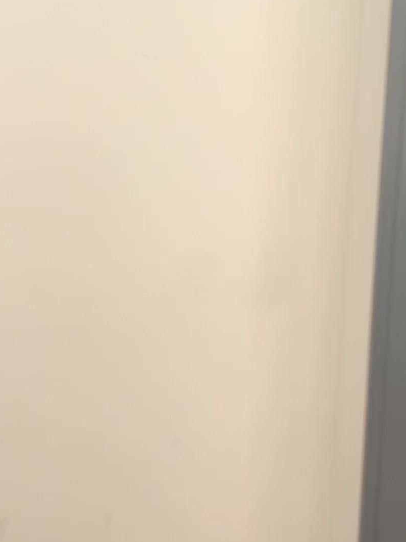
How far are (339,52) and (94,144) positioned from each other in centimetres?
65

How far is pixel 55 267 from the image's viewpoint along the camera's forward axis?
2134 mm

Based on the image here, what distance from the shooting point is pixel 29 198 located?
2.09m

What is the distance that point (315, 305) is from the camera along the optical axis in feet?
7.07

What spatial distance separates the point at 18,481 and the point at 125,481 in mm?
305

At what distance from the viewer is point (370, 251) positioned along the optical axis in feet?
5.95

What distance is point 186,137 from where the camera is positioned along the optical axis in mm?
2051

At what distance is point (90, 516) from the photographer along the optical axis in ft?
7.60

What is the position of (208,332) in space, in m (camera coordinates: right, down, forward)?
(0.02, 0.16, 2.18)

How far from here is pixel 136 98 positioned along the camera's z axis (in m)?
2.03

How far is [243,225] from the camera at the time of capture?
2.11 m

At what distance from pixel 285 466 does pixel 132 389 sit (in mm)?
475

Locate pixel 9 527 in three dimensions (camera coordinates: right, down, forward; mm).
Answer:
(-554, 737, 2324)

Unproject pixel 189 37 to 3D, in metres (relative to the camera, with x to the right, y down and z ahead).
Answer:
(-0.03, -0.58, 1.99)

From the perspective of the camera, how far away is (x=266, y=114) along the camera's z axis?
6.71 ft
